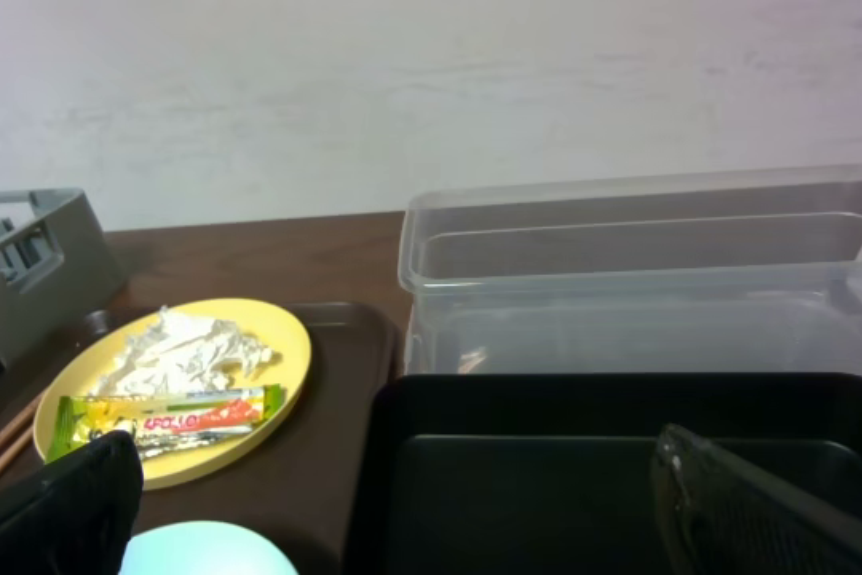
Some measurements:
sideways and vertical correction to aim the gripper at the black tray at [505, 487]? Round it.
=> 6 cm to the right, then 14 cm down
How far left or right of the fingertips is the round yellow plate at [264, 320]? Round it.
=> 10 cm to the left
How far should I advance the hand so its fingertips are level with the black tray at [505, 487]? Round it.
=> 14 cm
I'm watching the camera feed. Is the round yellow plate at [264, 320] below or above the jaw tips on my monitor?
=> above
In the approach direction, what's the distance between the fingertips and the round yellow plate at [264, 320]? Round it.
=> 29 cm
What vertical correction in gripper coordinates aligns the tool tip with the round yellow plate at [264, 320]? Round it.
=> 12 cm down
